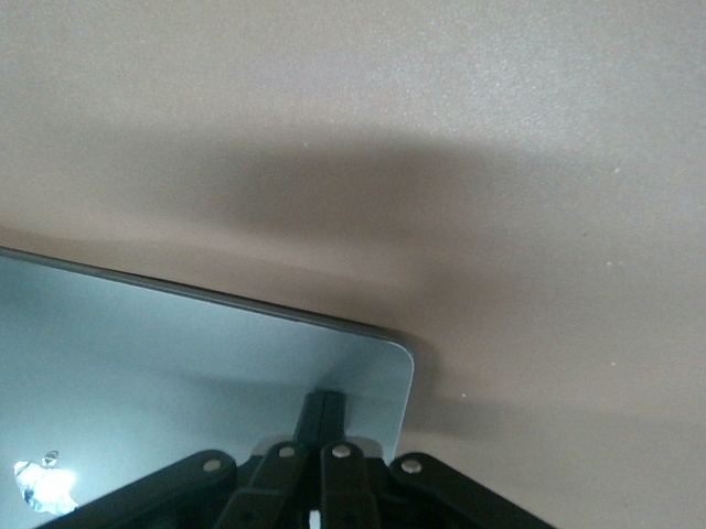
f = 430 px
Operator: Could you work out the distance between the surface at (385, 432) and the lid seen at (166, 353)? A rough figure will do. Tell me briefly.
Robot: Approximately 0.09 m.
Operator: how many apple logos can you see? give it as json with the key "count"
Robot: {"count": 1}
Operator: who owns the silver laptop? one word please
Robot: unknown
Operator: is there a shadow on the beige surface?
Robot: yes, there's a dark, blurry shadow on it.
